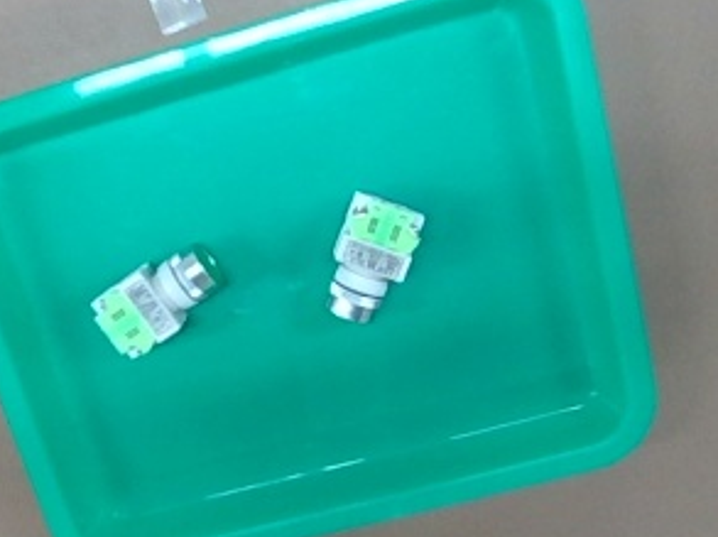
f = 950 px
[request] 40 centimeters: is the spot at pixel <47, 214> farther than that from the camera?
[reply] Yes
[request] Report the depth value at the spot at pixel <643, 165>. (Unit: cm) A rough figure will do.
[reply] 51 centimeters
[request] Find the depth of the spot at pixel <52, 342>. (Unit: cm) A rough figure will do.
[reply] 51 centimeters
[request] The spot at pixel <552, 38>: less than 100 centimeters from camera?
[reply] Yes
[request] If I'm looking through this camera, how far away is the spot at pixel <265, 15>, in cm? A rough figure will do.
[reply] 48 centimeters
